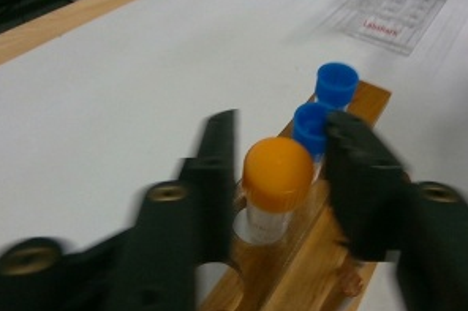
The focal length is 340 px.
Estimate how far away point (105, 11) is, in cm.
45.3
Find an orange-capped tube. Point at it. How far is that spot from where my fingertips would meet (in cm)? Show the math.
Where the fingertips would meet: pixel (279, 151), depth ≈ 11.4 cm
Orange-capped tube: pixel (275, 182), depth ≈ 8.8 cm
Ahead = object depth - fingertip depth = 8.8 - 11.4 = -2.6 cm
Right of the fingertips ≈ -0.3 cm
Down from the fingertips ≈ 0.6 cm
Total distance = sqrt(ahead^2 + right^2 + down^2) = sqrt((-2.6)^2 + (-0.3)^2 + 0.6^2) = 2.7 cm
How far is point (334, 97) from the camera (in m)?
0.134
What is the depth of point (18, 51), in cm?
38.7
